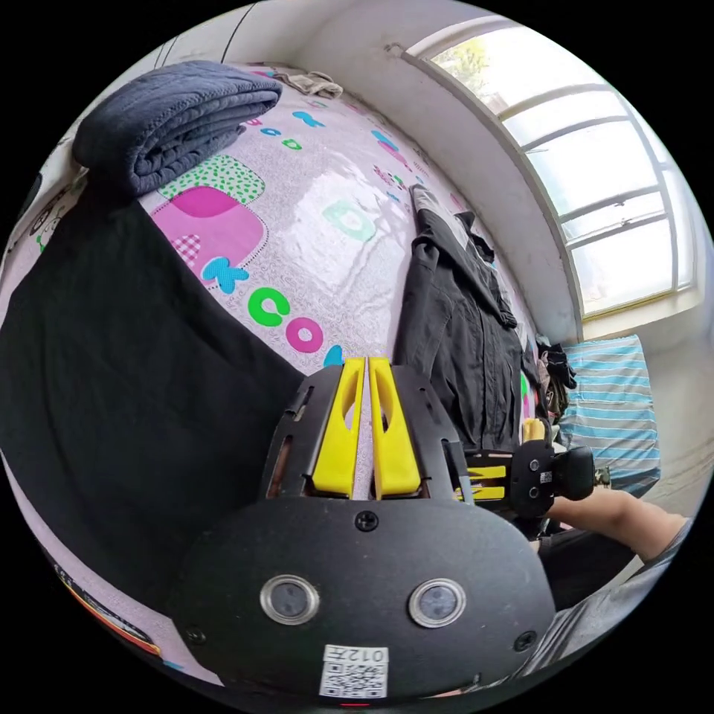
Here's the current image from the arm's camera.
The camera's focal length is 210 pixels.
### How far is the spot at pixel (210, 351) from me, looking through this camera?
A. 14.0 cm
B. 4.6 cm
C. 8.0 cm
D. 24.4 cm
A. 14.0 cm

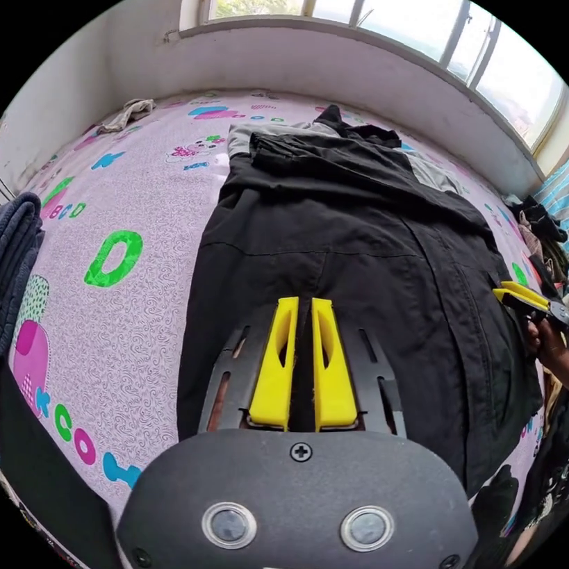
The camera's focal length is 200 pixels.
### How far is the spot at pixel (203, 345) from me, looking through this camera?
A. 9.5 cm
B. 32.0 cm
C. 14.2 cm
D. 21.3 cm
C. 14.2 cm

